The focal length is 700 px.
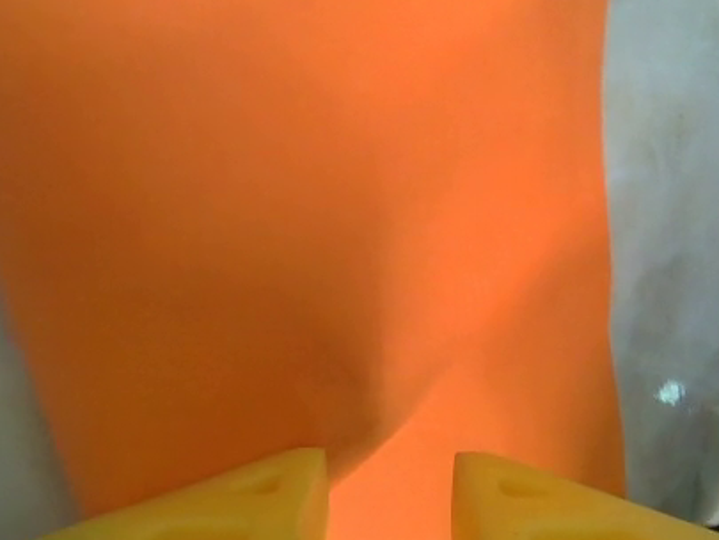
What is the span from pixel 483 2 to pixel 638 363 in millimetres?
85

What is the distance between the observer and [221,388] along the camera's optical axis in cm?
8.8

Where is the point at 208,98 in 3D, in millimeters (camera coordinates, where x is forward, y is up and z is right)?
(79, 19, -17)

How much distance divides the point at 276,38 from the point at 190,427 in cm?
4.8

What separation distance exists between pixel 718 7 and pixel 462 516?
4.64 inches

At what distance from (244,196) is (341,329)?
24mm

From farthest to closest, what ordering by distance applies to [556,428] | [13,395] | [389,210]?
1. [556,428]
2. [389,210]
3. [13,395]

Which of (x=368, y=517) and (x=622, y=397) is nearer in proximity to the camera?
(x=368, y=517)

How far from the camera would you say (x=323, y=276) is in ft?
0.306

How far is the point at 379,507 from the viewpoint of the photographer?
108 millimetres

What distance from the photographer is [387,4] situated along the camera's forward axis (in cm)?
9.1

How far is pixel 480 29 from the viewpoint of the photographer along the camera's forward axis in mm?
101

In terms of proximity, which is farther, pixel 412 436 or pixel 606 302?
pixel 606 302

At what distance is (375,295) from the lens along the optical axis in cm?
9.9

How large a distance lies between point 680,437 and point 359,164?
0.117m

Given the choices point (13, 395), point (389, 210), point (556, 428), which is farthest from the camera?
point (556, 428)

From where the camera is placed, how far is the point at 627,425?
0.148 m

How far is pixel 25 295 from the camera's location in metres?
0.072

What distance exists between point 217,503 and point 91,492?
0.016m

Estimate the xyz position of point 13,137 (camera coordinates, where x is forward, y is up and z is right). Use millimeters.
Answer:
(68, 13, -34)

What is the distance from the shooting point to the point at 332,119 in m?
0.089

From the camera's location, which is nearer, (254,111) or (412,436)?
(254,111)

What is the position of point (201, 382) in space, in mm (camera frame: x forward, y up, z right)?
(86, -13, -19)
